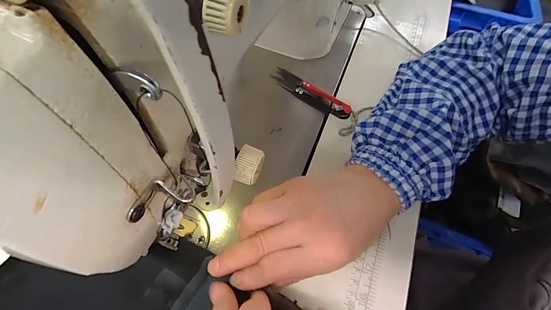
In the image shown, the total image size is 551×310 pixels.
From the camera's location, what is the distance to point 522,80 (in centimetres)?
26.5

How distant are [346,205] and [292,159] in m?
0.290

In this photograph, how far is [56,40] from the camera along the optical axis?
0.070 meters

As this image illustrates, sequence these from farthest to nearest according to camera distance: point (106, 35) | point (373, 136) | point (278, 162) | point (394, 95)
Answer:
point (278, 162)
point (394, 95)
point (373, 136)
point (106, 35)

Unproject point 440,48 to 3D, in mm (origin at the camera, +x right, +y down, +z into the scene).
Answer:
(181, -116, 327)

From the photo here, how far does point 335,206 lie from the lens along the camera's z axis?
0.220m

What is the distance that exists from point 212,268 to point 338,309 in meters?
0.107

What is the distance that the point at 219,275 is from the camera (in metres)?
0.234

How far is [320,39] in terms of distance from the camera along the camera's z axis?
0.391 meters

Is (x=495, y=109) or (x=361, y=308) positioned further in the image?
(x=495, y=109)

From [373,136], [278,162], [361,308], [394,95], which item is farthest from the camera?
[278,162]

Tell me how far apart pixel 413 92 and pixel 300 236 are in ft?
0.589

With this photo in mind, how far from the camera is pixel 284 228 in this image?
211 millimetres

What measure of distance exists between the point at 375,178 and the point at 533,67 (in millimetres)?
175

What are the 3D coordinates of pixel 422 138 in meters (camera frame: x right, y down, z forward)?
(0.125, -0.014, 0.254)

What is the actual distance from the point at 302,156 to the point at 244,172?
0.363 m

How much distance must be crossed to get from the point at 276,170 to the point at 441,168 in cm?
29.4

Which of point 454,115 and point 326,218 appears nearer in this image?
point 326,218

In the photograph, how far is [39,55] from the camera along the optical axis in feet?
0.222

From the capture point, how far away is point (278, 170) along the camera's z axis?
510mm

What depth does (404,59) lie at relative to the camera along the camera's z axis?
39.8 centimetres

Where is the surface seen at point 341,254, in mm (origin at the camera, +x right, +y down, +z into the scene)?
(45, 67, 201)
